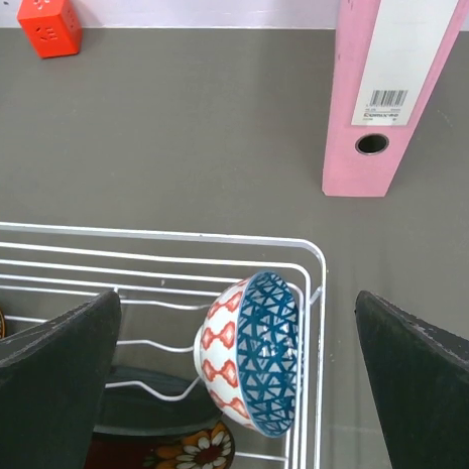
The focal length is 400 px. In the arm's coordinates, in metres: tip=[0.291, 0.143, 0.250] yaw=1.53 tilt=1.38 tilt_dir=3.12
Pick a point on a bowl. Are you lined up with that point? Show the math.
Bowl: at (252, 353)
Spot straight below the gripper: (257, 381)
Error right in the picture ≈ -0.003 m
Error up in the picture ≈ 0.021 m
Picture right, in the arm's axes = (cos(yaw), sin(yaw)) = (cos(1.53), sin(1.53)) = (0.041, 0.999)
Picture up, in the arm's axes = (-sin(yaw), cos(yaw)) = (-0.999, 0.041)
Move = error right × picture right + error up × picture up = -0.003 × (0.041, 0.999) + 0.021 × (-0.999, 0.041) = (-0.021, -0.002) m
New position = tip + move = (0.291, 0.143) + (-0.021, -0.002) = (0.270, 0.141) m
Length of the move = √((-0.021)² + (-0.002)²) = 0.021 m
Lined up (within 0.02 m)? 0.021 ≥ 0.02, so no
